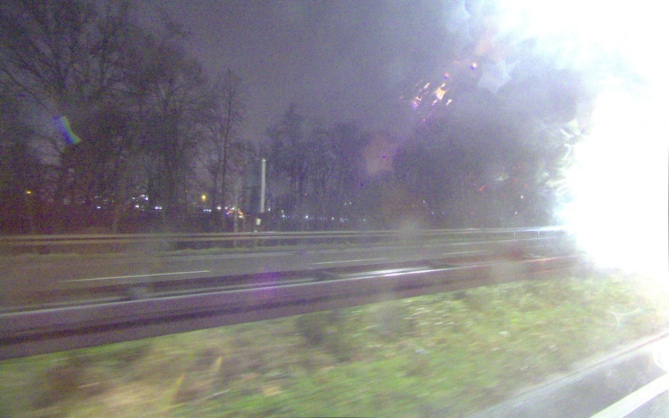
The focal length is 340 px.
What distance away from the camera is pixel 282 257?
447 inches

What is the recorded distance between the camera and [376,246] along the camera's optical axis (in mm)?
16629

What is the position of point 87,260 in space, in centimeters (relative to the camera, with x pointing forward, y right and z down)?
(1047, -761, 144)

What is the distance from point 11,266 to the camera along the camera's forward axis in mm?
9646

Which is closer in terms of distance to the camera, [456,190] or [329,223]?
[329,223]

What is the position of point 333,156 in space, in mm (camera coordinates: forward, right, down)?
(40296, -360, -6177)

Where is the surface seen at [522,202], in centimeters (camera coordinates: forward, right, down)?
(4953, 2679, -119)

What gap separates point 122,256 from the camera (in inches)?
437

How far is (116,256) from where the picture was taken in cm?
1103

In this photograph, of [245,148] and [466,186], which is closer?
[466,186]

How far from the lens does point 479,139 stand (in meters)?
27.0

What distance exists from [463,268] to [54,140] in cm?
2862

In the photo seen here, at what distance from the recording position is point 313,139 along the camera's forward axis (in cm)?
4573

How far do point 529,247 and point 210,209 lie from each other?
14.0m

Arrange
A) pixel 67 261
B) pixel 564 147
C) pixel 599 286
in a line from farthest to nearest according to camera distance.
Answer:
pixel 564 147 > pixel 67 261 > pixel 599 286

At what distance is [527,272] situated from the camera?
5.33 metres

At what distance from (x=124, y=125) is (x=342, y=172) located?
25.4 metres

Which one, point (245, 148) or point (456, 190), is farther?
point (245, 148)

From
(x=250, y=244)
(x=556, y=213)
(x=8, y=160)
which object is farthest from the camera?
(x=556, y=213)

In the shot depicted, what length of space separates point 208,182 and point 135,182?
14.8 ft

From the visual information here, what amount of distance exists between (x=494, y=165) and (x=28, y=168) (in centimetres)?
3383

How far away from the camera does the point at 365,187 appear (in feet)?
86.0

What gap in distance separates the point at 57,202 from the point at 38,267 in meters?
18.3
